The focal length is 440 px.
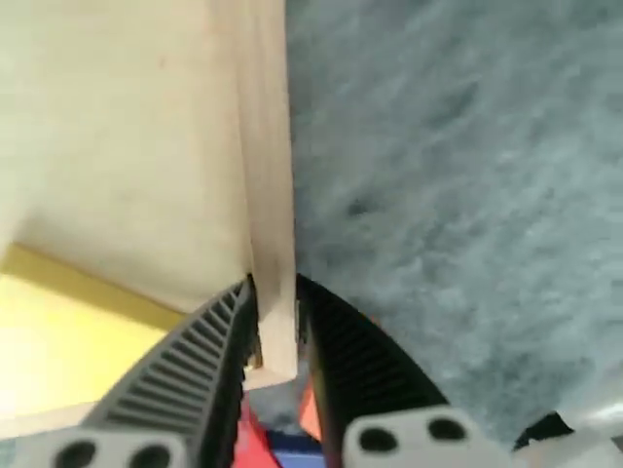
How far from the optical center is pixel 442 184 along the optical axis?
4.56 inches

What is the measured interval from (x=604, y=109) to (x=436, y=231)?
5.2 cm

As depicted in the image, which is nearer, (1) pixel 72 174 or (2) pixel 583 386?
(1) pixel 72 174

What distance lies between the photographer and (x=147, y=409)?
0.263 feet

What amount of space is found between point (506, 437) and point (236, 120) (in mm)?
194

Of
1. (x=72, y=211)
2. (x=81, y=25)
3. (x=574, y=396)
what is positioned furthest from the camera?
(x=574, y=396)

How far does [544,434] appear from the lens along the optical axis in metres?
0.20

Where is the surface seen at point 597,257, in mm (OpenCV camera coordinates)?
(96, 7, 147)

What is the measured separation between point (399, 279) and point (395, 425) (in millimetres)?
63

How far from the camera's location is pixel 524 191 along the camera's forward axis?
0.12 metres

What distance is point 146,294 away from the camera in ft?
0.39

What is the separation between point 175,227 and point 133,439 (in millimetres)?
52

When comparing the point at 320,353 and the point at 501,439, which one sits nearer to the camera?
the point at 320,353

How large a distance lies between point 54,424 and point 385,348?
10.3 centimetres

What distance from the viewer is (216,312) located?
107mm

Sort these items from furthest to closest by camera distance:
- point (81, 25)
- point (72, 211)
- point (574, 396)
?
point (574, 396) → point (72, 211) → point (81, 25)

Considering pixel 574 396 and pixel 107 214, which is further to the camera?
pixel 574 396

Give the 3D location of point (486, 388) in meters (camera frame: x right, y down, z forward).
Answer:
(0.071, 0.062, 0.178)

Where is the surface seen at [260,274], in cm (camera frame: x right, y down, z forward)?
(-1.4, 1.1, 11.9)

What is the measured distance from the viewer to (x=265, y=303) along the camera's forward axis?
0.12m

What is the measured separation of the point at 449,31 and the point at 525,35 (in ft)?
0.06

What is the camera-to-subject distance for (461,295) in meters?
0.14

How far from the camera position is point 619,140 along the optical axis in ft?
0.39
